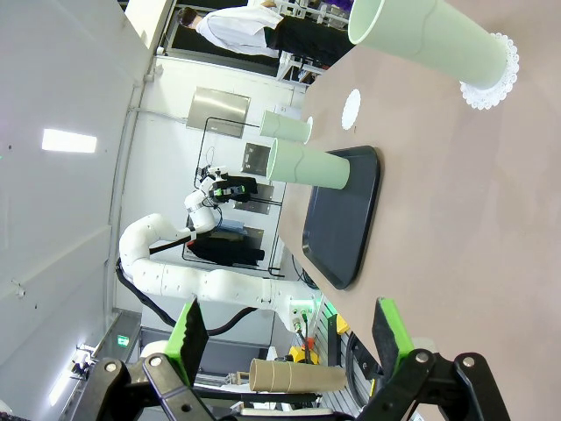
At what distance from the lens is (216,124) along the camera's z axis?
13.841 feet

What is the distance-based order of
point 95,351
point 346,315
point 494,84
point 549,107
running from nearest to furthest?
point 549,107, point 494,84, point 346,315, point 95,351

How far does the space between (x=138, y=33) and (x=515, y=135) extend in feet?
14.152

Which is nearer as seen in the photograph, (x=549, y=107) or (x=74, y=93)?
(x=549, y=107)

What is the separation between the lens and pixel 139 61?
11.853ft

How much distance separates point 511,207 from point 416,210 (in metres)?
0.157

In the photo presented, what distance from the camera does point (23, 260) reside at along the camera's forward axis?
1.945 m

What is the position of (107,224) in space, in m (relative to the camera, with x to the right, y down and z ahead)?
(-2.365, 0.059, 3.792)

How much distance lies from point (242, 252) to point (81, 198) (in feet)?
7.239

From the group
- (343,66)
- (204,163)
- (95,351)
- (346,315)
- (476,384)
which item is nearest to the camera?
(476,384)

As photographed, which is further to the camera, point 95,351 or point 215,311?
point 215,311

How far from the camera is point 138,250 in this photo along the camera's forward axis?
1007 millimetres

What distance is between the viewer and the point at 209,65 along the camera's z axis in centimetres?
412.2

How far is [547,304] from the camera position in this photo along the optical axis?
0.604 ft

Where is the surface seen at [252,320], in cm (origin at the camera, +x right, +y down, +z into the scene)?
(-47.6, 148.9, 453.0)

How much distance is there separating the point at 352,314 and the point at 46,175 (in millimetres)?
2779

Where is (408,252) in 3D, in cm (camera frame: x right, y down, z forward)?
(16.3, 4.3, 40.1)

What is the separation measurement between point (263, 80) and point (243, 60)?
444 mm

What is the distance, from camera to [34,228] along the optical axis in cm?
209.2

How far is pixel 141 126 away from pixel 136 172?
25.69 inches

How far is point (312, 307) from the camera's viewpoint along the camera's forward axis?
1.045 metres

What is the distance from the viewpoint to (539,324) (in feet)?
0.614
